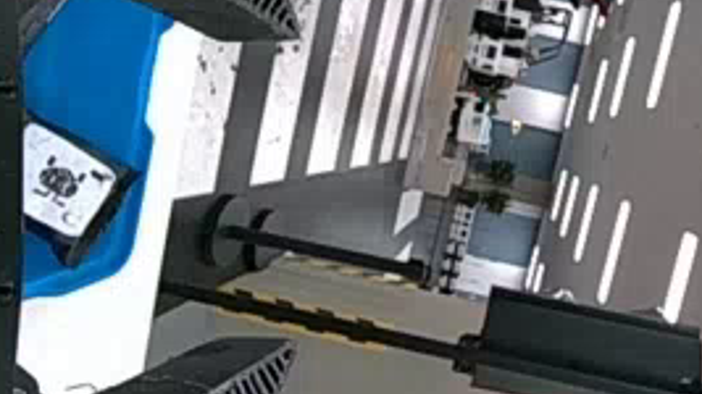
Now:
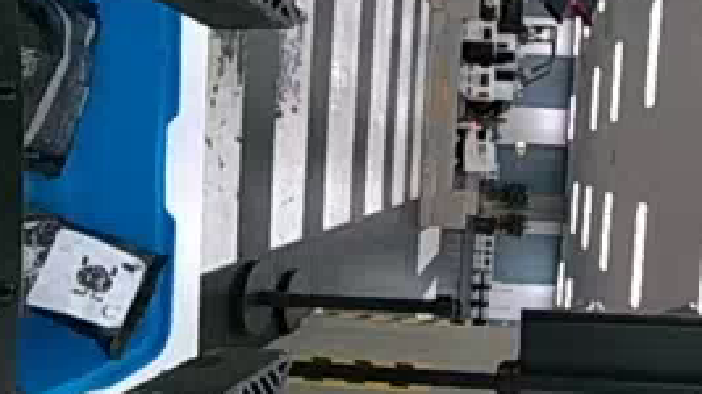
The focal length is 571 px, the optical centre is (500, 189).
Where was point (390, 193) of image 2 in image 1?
[379, 149]
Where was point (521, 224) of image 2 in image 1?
[503, 202]
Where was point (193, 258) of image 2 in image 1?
[168, 181]
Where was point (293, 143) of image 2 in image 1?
[289, 82]
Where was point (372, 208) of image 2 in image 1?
[358, 162]
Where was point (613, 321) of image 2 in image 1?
[580, 313]
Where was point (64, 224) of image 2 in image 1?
[33, 119]
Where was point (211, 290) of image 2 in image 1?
[183, 216]
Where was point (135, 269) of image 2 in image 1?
[104, 179]
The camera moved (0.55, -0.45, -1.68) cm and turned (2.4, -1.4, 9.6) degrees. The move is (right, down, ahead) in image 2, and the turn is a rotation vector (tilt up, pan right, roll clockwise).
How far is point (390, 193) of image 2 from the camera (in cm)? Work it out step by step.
Match in image 1: (379, 149)
Lens distortion: small
With the camera's turn undone = (379, 149) rotated by (-2.4, 1.4, -9.6) degrees = (391, 192)
Disparity in x = 391 - 390 = 1 px, too small to triangulate
Estimated depth ≈ 523.8 cm
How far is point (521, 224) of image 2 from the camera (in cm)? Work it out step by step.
Match in image 1: (503, 202)
Lens distortion: small
With the camera's turn undone = (503, 202) rotated by (-2.4, 1.4, -9.6) degrees = (521, 224)
Disparity in x = 521 - 521 = 0 px, too small to triangulate
Estimated depth ≈ 1265.7 cm
